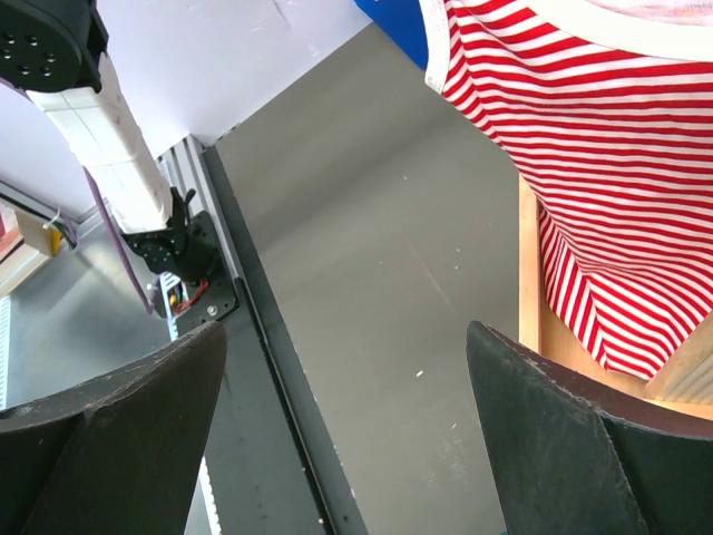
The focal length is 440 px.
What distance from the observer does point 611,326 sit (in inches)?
13.38

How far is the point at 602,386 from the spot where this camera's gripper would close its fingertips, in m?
0.080

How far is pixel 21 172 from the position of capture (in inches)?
29.57

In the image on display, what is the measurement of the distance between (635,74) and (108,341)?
726mm

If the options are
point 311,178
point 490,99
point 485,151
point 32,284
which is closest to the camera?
point 490,99

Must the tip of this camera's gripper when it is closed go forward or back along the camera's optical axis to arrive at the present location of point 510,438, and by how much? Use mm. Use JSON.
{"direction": "back", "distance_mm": 41}

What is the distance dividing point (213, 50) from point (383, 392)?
2.064 feet

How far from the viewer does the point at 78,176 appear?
795mm

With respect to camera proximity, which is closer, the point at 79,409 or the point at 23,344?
the point at 79,409

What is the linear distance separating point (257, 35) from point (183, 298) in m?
0.462

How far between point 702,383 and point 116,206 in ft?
1.757

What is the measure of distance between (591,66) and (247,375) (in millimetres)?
473

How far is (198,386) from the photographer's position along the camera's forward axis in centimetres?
12.1

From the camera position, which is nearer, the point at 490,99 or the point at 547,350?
the point at 490,99

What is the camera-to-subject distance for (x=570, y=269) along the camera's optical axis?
384 mm

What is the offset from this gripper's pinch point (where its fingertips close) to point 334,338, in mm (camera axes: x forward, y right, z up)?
(364, -22, -58)

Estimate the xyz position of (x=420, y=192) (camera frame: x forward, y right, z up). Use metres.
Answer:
(0.542, 0.080, 0.098)

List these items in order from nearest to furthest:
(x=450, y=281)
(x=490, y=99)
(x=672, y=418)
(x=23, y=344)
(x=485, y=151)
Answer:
(x=672, y=418) → (x=490, y=99) → (x=450, y=281) → (x=485, y=151) → (x=23, y=344)

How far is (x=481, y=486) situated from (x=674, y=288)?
23.0 centimetres

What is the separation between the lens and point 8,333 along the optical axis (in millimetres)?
795

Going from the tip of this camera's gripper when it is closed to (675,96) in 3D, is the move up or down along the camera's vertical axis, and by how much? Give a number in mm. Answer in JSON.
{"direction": "up", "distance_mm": 96}

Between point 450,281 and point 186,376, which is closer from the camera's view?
point 186,376

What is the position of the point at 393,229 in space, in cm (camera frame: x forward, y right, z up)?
(53.7, 4.6, 5.2)

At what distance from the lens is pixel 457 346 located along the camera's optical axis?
0.447 m

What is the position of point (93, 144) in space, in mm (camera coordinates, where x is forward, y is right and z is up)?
(404, -246, 119)

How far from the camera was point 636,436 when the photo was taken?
0.201ft

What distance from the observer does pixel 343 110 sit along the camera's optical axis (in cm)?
66.1
